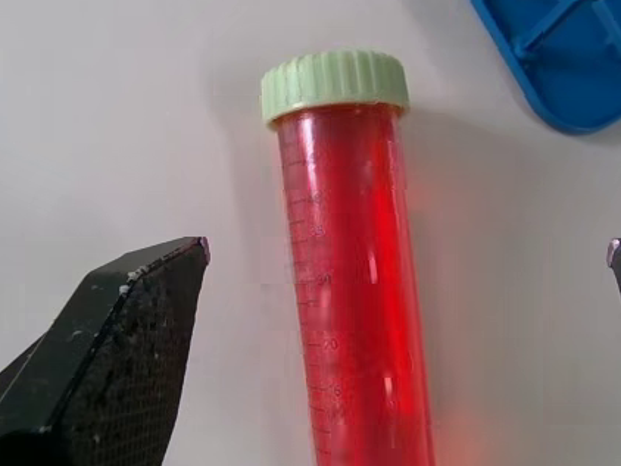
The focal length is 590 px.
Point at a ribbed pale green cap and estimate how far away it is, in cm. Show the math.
Pixel: (333, 77)
Edges: (263, 92), (405, 76)
Span in pixels = sqrt((405 - 263)^2 + (92 - 76)^2) = 143 px
Physical span: about 3.3 cm
Distance = focal length * physical span / span in pixels = 590 * 3.3 / 143 = 13.6 cm
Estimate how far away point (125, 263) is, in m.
0.08
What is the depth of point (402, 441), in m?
0.13
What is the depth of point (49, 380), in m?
0.06
